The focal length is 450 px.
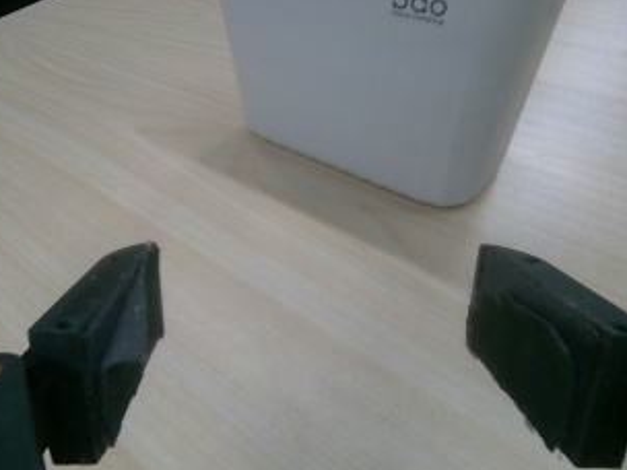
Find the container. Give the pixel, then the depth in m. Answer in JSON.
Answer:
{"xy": [394, 85], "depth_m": 0.186}

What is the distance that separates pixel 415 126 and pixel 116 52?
0.919ft

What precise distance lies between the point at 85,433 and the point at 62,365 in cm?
1.1

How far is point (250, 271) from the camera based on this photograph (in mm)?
203

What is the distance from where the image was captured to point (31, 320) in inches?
7.42

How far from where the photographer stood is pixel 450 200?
0.217 m

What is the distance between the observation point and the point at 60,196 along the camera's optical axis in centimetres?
24.1

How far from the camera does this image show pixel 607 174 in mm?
238

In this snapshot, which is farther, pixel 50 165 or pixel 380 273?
pixel 50 165

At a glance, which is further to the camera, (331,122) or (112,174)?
(112,174)

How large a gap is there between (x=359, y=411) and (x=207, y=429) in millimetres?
55

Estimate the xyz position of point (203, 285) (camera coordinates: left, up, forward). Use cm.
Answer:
(5.0, -2.3, 19.9)

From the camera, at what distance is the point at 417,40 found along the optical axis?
16.8cm

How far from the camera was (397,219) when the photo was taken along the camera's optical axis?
0.727 feet

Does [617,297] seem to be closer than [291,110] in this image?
Yes

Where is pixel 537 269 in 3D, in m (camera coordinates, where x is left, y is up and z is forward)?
(-0.041, -0.006, 0.087)

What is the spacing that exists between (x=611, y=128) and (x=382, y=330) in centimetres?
18.5

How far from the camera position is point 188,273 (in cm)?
20.4
